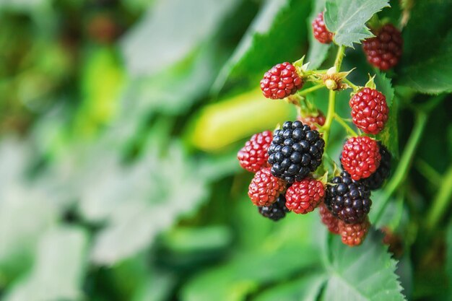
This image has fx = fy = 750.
### the berry cluster at (307, 144), width
A: 109 millimetres
B: 24 millimetres
C: 51 millimetres
D: 235 millimetres
C

### How wide do my fingers need to spread to hold the berry stem at (403, 162), in millimeters?
5 millimetres

### Not the pixel distance, the real one: how far is the berry cluster at (307, 144) from the dark purple blackberry at (295, 151), in millimeters?
8 millimetres

### Is the breadth of the dark purple blackberry at (295, 151) smaller than 45 millimetres?
A: No
B: Yes
B

### So which is further, the dark purple blackberry at (295, 151) or the berry stem at (403, 162)?
A: the berry stem
B: the dark purple blackberry
A

### Can you estimate how far the berry stalk at (332, 97) is from the berry stem at (403, 162)?
A: 34 millimetres
B: 18 millimetres
C: 9 millimetres
D: 66 millimetres
D

